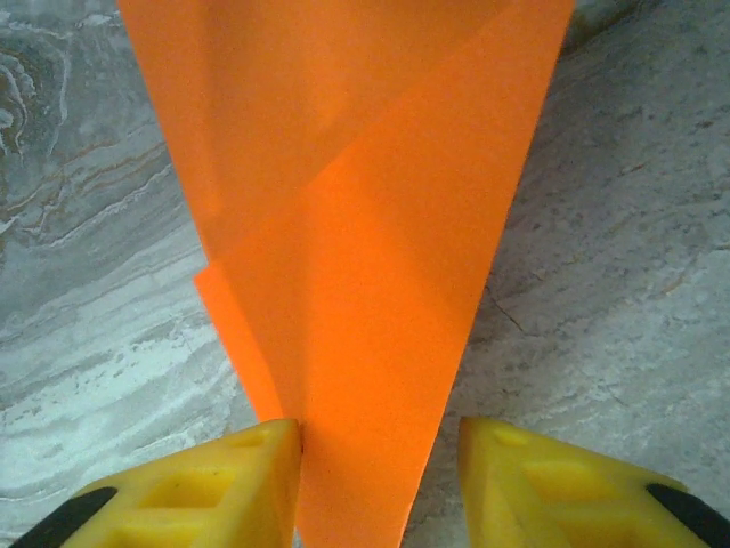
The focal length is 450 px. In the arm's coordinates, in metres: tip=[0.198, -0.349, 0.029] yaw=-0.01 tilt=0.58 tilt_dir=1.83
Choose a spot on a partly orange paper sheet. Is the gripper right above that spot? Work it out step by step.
Partly orange paper sheet: pixel (331, 333)
Spot straight below the gripper: (377, 442)
Offset right in the image ≈ -0.009 m
Offset up in the image ≈ 0.023 m
Image right, in the arm's axes = (cos(yaw), sin(yaw)) = (cos(-0.01), sin(-0.01)) = (1.000, -0.010)
Image up, in the arm's axes = (-sin(yaw), cos(yaw)) = (0.010, 1.000)
Move = offset right * image right + offset up * image up = -0.009 * (1.000, -0.010) + 0.023 * (0.010, 1.000) = (-0.009, 0.023) m
Target = tip + move = (0.198, -0.349) + (-0.009, 0.023) = (0.189, -0.326) m
Distance to move = sqrt((-0.009)^2 + 0.023^2) = 0.025 m
Lined up (within 0.02 m)? 0.025 >= 0.02, so no
